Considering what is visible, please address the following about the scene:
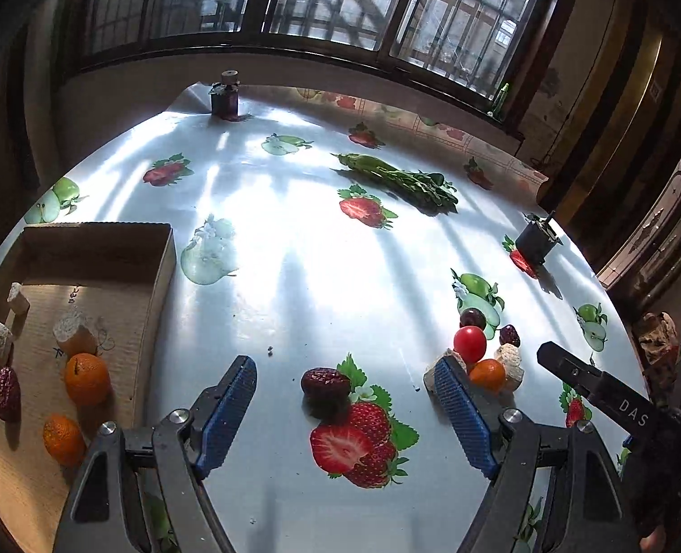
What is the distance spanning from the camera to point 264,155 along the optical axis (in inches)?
14.22

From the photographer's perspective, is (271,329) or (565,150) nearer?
(271,329)

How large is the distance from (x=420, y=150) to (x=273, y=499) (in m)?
0.60

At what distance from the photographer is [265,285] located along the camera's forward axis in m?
0.22

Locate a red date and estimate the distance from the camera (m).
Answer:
(326,382), 0.158 m

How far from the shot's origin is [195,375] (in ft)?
0.51

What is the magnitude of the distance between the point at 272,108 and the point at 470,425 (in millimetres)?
609

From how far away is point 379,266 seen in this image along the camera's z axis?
26.2cm

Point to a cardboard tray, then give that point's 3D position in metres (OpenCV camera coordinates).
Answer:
[160, 278], at (-0.123, 0.000, 0.161)

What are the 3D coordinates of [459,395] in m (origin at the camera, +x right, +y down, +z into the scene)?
(0.043, 0.043, 0.087)

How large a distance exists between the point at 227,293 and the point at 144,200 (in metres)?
0.17

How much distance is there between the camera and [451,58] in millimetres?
891

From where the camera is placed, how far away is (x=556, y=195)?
1.04 m

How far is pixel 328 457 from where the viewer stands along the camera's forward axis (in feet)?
0.47

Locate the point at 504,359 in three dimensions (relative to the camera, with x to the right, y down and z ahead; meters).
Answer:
(0.142, 0.071, 0.202)

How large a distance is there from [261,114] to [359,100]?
0.20 m

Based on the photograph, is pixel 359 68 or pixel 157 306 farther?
pixel 359 68

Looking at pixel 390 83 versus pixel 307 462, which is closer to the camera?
pixel 307 462

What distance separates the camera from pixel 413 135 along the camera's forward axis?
51.8 centimetres

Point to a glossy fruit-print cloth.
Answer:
(302, 273)
